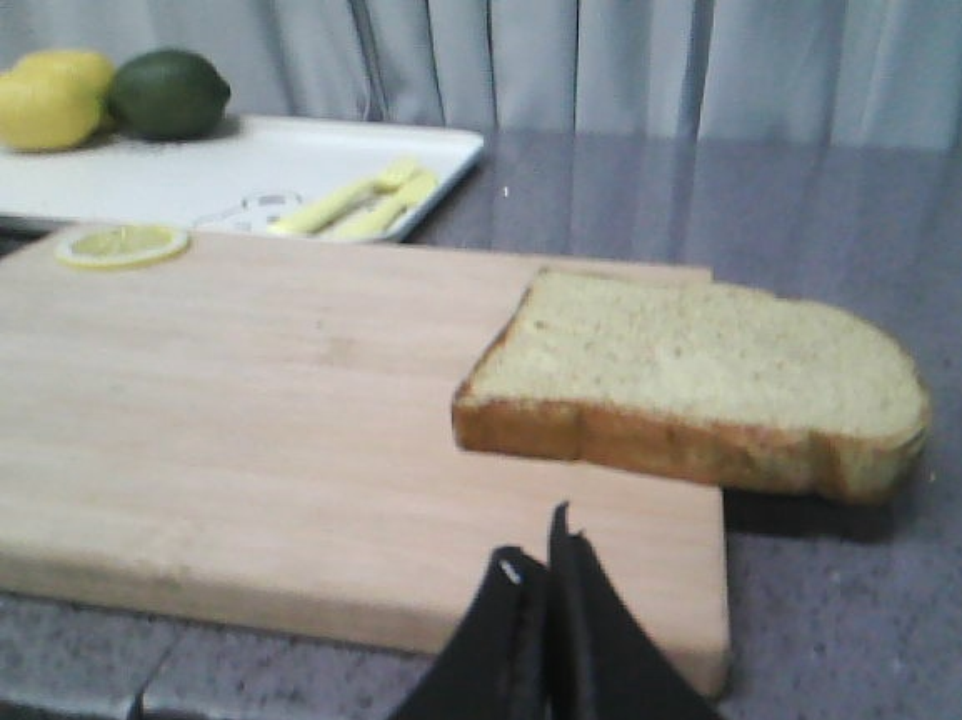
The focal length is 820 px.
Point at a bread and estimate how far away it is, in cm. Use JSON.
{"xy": [721, 384], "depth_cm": 26.1}
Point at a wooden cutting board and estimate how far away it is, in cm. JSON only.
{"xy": [227, 450], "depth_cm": 25.2}
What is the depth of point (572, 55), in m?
0.709
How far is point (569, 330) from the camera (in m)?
0.294
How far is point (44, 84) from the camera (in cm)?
59.5
